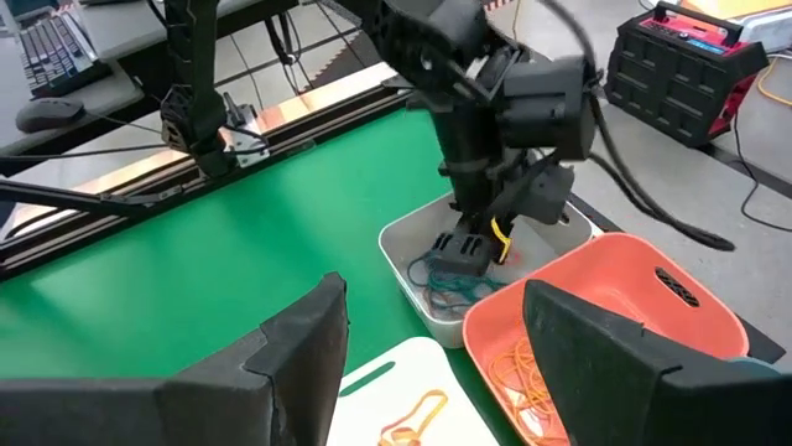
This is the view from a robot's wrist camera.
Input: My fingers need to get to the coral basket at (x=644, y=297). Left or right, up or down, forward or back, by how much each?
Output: Shift 23.6 cm right, 15.6 cm down and 25.8 cm forward.
